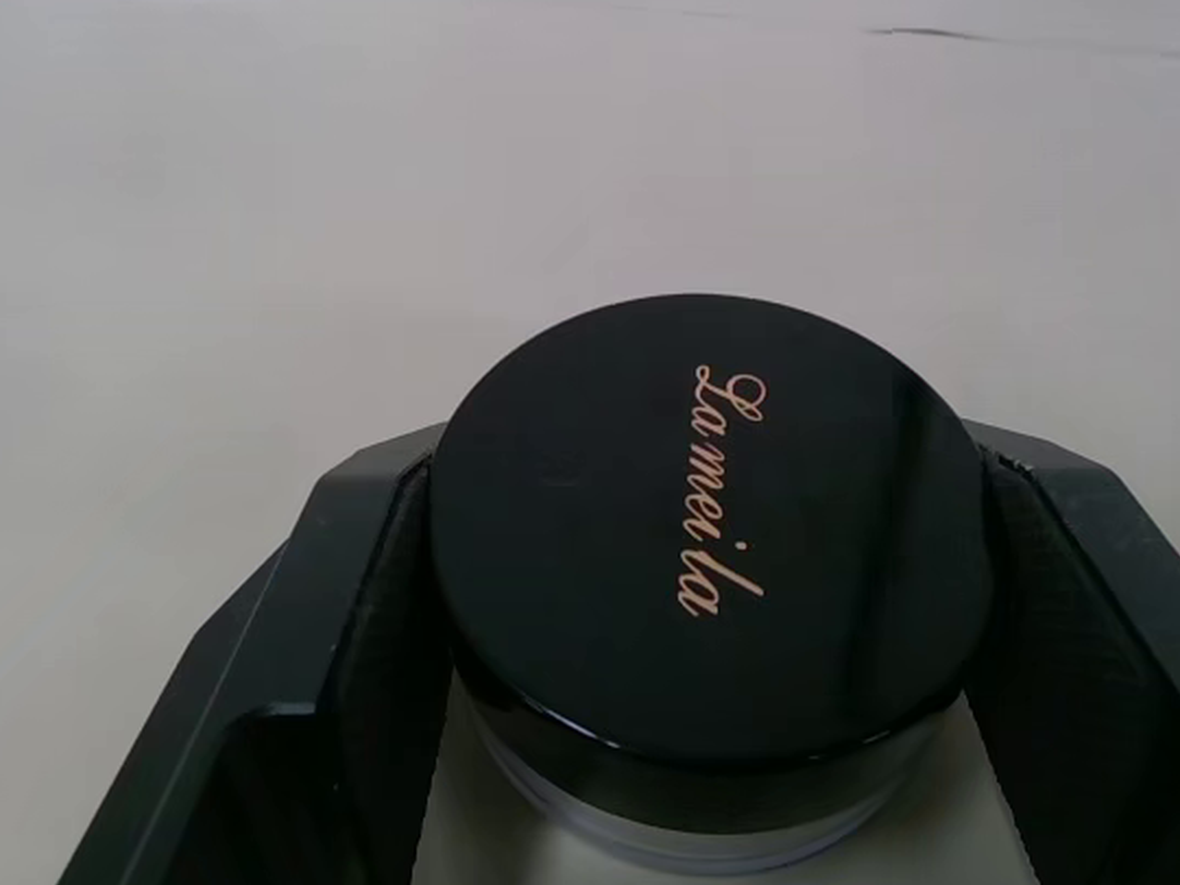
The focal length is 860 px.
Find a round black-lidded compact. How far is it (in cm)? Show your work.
Location: (712, 567)
Edge pixels: (449, 607), (987, 557)
Span in the image = √((987 − 449)² + (607 − 557)²) = 540 px
Physical span ≈ 4.5 cm
Depth = focal length × physical span ÷ span in the image = 860 × 4.5 ÷ 540 = 7.2 cm
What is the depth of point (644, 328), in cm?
9.1
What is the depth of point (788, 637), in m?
0.067
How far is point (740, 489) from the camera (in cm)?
7.6
